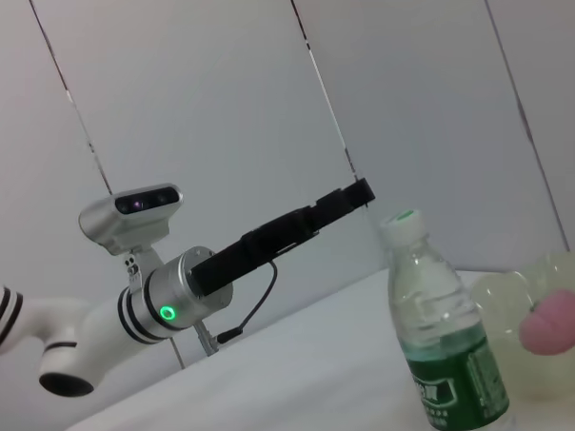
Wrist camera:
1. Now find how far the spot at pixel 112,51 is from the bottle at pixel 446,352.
Estimated: 28.7 inches.
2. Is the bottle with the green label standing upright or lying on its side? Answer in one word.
Upright
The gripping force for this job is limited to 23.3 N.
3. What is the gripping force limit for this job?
The gripping force limit is 23.3 N.
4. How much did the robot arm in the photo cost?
The photo can't tell us what the robot arm cost.
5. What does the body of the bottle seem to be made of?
It seems to be made of clear plastic.
